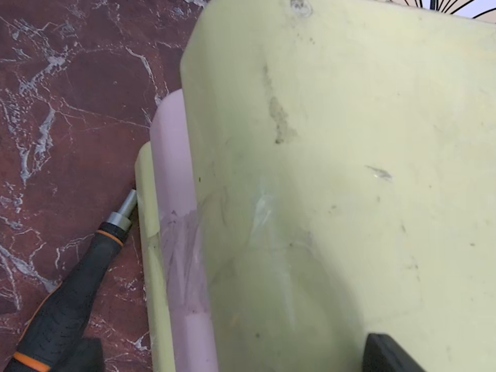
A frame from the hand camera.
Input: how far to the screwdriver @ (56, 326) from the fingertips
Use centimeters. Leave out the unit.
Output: 19.4
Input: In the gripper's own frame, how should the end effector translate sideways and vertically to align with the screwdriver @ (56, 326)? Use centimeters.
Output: 12.0 left; 11.6 down
